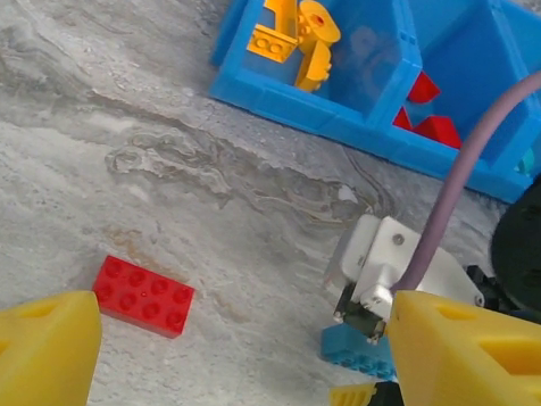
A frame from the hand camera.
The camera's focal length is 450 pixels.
Suppose the red brick at 143,295 is pushed on its left side, camera view. Does it slide toward the light blue brick at 358,350? yes
Which sideways error, left or right from the camera's view, does the gripper have when the light blue brick at 358,350 is the reference? left
With a left-right mirroring error, which side of the gripper would the red brick at 143,295 show up on in the camera image, left or right? right
